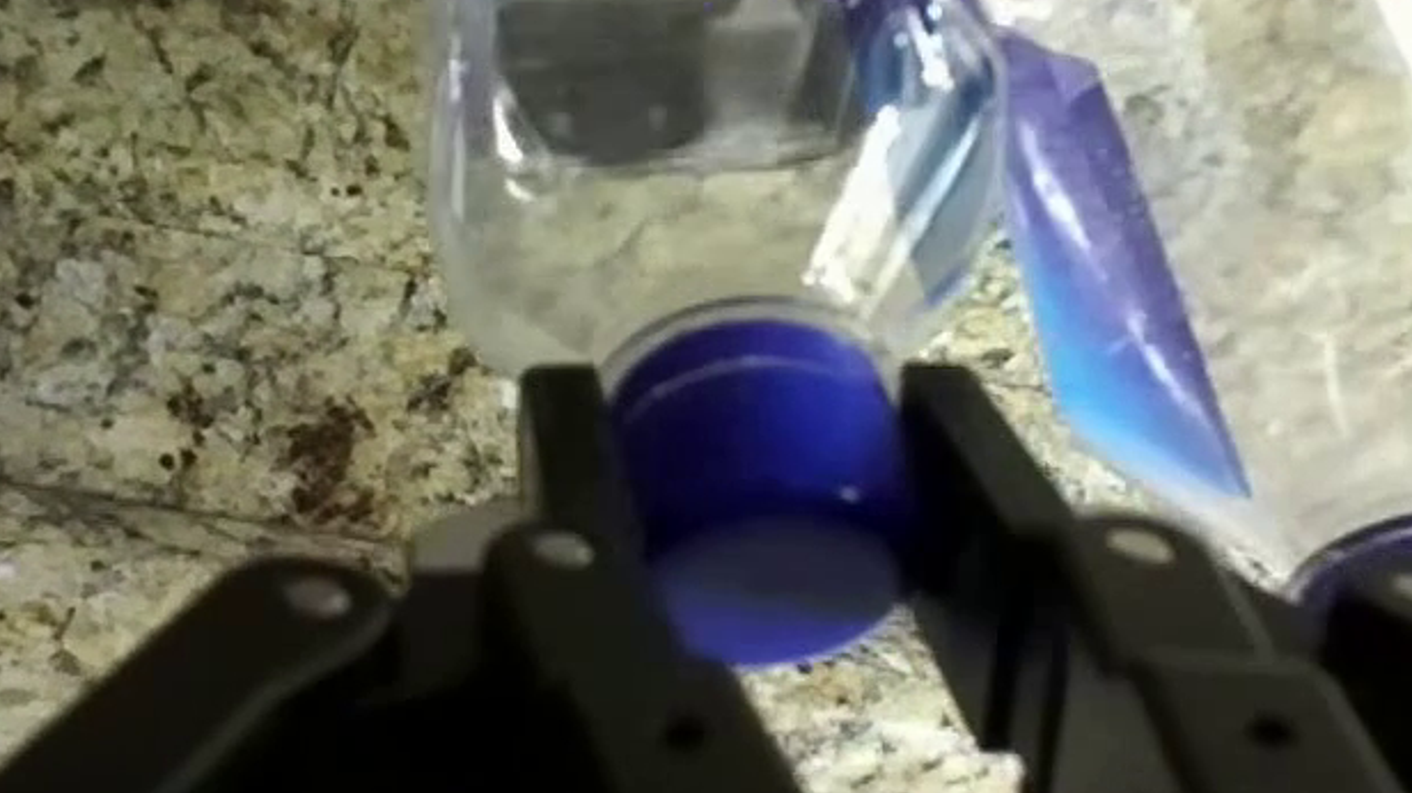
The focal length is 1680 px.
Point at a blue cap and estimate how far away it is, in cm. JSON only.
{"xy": [748, 409], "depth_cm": 15.8}
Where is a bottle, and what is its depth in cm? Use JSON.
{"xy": [1307, 264], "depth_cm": 21.8}
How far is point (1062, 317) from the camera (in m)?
0.254
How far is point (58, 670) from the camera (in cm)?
32.1
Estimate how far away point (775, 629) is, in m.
0.161
